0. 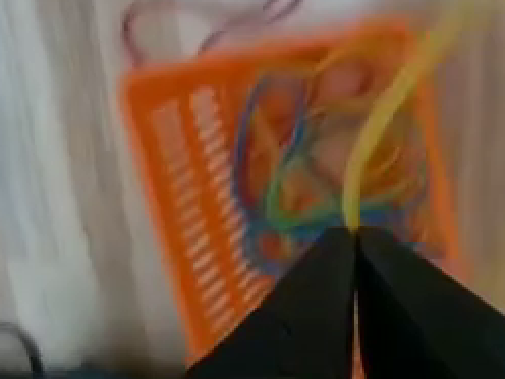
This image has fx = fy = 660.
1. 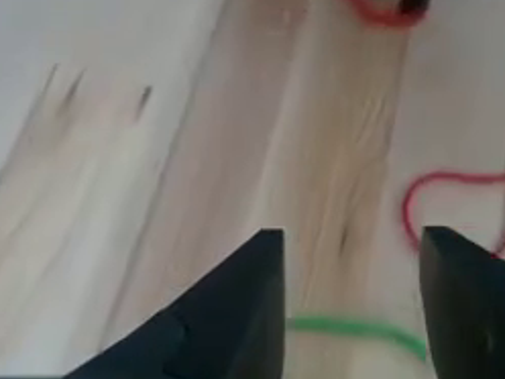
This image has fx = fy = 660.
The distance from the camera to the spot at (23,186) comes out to 9.2 inches.
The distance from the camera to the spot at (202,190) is 9.2 inches.
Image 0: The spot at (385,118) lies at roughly 10.2 inches from the camera.
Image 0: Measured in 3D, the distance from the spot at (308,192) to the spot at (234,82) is 2.2 inches.
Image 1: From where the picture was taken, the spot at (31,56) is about 10.2 inches away.
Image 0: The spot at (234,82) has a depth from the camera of 10.8 inches.
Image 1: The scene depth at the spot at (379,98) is 10.0 inches.
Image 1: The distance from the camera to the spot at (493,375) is 3.1 inches.
